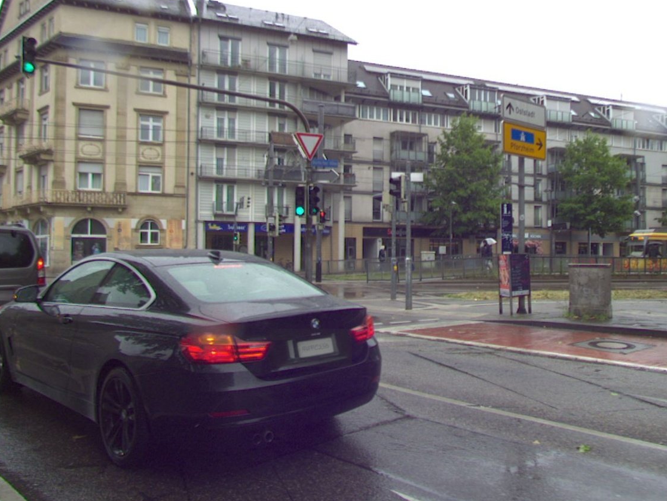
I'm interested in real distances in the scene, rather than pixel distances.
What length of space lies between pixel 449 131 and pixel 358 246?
14.8 metres

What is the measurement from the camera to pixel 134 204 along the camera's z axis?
146 feet

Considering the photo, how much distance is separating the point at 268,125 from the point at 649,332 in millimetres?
41127

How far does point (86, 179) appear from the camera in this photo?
44.1 m

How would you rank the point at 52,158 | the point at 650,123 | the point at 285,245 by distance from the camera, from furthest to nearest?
the point at 650,123
the point at 285,245
the point at 52,158

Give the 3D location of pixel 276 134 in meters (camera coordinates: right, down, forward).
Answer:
(-4.47, -8.98, 48.17)

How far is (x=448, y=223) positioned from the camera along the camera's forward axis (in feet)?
165

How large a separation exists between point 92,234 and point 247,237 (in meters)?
12.1

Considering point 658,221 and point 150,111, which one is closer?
point 150,111

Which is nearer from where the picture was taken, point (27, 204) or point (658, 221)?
point (27, 204)

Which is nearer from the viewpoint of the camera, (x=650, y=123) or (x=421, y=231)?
(x=421, y=231)

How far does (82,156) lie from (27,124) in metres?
7.70

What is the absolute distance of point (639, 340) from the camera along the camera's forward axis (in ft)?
31.3

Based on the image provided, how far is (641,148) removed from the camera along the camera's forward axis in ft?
216

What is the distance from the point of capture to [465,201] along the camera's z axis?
49032 millimetres

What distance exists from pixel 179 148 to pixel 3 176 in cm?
1617

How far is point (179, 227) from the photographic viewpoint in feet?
149

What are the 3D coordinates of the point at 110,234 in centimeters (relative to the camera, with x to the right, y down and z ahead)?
(-1563, -110, 4391)

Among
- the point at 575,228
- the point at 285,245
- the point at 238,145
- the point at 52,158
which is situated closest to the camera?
the point at 52,158

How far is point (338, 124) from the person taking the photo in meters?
50.3

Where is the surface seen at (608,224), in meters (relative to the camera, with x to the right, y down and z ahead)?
(26.66, -2.39, 55.53)

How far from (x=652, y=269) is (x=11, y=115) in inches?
1914

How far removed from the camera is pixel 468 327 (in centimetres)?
1136
